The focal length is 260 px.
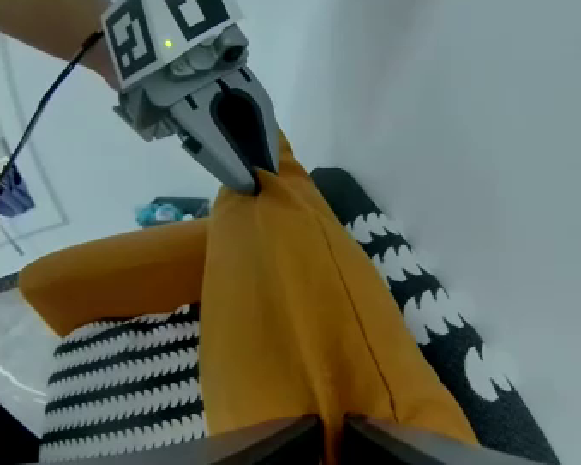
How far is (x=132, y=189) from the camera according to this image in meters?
1.069

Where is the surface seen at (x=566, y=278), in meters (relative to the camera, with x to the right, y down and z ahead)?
(0.187, 0.023, 0.116)

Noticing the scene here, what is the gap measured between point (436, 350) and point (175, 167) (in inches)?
44.46

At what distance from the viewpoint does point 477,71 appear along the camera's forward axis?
177 mm

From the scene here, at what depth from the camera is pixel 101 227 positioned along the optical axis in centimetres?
112.2

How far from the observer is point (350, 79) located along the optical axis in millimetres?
385

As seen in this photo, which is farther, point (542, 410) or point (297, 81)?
point (297, 81)

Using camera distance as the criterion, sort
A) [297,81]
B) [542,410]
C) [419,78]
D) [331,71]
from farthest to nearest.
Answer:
[297,81] > [331,71] > [419,78] > [542,410]

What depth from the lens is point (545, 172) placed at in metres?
0.132

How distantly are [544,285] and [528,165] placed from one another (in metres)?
0.091

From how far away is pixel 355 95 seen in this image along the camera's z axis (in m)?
0.378

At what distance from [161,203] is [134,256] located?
0.753m

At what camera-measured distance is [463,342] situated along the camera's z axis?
0.572 ft

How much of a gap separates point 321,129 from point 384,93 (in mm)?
224

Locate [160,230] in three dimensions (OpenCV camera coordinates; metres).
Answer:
(-0.253, -0.009, 0.493)

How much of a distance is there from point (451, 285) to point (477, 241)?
5.8 cm

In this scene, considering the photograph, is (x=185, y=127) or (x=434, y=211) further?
(x=434, y=211)

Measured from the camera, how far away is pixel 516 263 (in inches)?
6.15

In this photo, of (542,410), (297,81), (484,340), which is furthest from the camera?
(297,81)

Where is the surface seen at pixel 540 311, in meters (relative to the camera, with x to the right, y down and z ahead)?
(0.185, 0.051, 0.133)

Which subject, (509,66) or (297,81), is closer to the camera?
(509,66)

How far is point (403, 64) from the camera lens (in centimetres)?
26.6

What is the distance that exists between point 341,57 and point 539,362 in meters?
0.482
